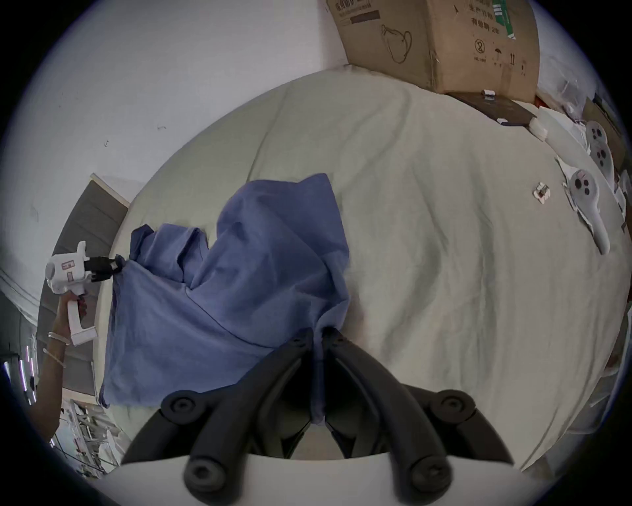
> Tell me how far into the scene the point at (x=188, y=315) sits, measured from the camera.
0.176 m
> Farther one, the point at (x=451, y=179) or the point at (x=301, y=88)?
The point at (x=301, y=88)
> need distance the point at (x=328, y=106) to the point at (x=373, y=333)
0.405 m
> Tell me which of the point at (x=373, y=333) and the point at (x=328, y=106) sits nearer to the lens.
The point at (x=373, y=333)
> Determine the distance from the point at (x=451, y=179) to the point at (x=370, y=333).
0.174 m
